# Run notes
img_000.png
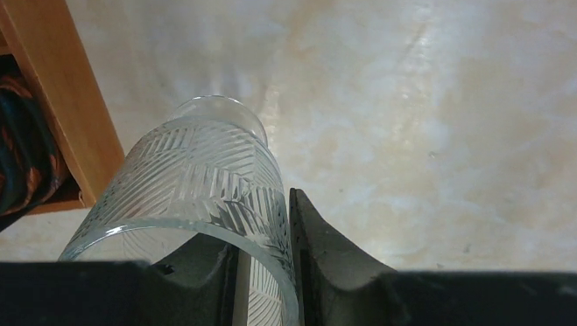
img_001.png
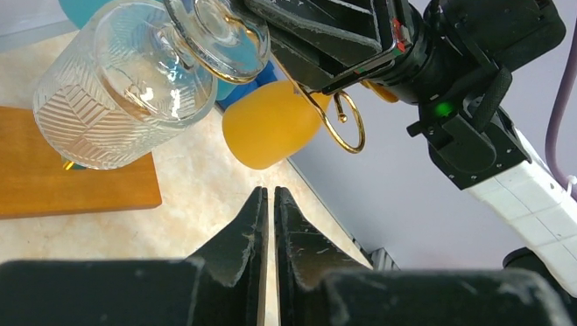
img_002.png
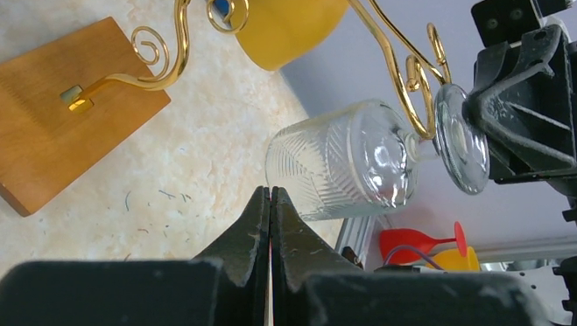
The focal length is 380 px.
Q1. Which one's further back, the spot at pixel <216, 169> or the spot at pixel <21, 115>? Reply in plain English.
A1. Between the spot at pixel <216, 169> and the spot at pixel <21, 115>, the more distant from the lens is the spot at pixel <216, 169>.

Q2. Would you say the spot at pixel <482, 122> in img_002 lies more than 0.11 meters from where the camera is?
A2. Yes

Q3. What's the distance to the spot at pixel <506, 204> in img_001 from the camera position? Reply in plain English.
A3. Looking through the camera, the spot at pixel <506, 204> in img_001 is about 0.334 meters away.

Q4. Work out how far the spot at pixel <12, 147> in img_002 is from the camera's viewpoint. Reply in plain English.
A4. The photo places the spot at pixel <12, 147> in img_002 at a depth of 0.314 meters.

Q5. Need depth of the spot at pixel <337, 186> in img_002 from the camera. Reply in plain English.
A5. The distance from the camera to the spot at pixel <337, 186> in img_002 is 0.215 meters.

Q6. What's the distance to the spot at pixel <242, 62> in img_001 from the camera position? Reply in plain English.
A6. The spot at pixel <242, 62> in img_001 is at a depth of 0.157 meters.

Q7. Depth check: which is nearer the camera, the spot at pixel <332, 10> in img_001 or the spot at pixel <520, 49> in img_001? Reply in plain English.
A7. Between the spot at pixel <520, 49> in img_001 and the spot at pixel <332, 10> in img_001, the nearer to the camera turns out to be the spot at pixel <332, 10> in img_001.

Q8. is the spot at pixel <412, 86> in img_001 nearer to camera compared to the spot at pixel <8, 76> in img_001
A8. Yes

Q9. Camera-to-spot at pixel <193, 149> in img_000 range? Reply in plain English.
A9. The photo places the spot at pixel <193, 149> in img_000 at a depth of 0.118 meters.

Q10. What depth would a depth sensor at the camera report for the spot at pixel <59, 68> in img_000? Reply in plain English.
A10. The spot at pixel <59, 68> in img_000 is at a depth of 0.178 meters.

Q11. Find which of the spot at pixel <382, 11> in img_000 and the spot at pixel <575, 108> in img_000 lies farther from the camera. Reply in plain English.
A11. Of the spot at pixel <382, 11> in img_000 and the spot at pixel <575, 108> in img_000, the more remote from the camera is the spot at pixel <575, 108> in img_000.

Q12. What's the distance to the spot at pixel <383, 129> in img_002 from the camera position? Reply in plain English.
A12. The distance between the lens and the spot at pixel <383, 129> in img_002 is 0.219 meters.

